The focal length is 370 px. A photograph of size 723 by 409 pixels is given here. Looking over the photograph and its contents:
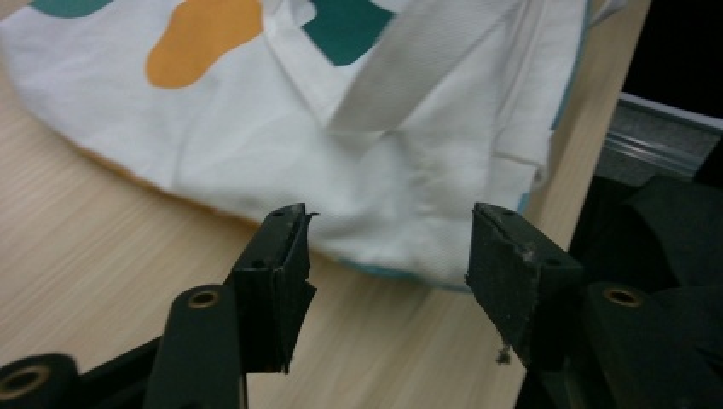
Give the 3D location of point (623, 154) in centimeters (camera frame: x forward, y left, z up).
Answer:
(107.8, -77.6, 14.6)

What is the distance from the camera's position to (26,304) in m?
0.183

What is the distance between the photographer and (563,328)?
0.072m

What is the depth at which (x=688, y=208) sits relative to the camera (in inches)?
11.40

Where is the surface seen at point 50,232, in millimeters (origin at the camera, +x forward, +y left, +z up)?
(207, 175, -16)

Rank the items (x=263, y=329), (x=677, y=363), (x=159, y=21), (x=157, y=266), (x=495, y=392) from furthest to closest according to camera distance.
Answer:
(x=159, y=21) > (x=157, y=266) > (x=495, y=392) > (x=263, y=329) > (x=677, y=363)

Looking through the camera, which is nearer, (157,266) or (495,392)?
(495,392)

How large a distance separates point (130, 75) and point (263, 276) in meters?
0.252

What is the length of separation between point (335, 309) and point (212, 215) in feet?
0.307

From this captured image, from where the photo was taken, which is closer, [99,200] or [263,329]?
[263,329]

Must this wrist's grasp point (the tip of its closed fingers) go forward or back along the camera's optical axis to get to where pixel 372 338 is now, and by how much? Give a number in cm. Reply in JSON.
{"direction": "forward", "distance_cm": 6.3}

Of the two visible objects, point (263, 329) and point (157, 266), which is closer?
point (263, 329)

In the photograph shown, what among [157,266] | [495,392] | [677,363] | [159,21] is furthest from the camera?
[159,21]

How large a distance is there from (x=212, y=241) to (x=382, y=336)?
0.107 meters

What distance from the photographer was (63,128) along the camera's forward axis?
23.8 centimetres

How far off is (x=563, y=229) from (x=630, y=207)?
13.3 cm

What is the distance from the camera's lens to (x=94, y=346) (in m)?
0.172

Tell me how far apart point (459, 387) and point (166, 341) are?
142 mm

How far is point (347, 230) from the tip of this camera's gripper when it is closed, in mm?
56

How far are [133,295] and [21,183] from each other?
11.9 cm

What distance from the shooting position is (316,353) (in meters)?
0.170

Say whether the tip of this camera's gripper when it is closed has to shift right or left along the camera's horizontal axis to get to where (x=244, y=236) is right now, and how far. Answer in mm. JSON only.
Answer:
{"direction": "left", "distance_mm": 76}

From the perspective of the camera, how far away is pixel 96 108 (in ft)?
0.797

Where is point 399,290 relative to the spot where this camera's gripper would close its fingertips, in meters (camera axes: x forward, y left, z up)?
(0.077, -0.010, -0.038)

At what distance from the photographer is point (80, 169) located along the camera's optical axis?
23.5cm

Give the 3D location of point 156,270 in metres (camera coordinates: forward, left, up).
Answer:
(0.195, 0.108, -0.035)

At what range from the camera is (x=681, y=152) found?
1070mm
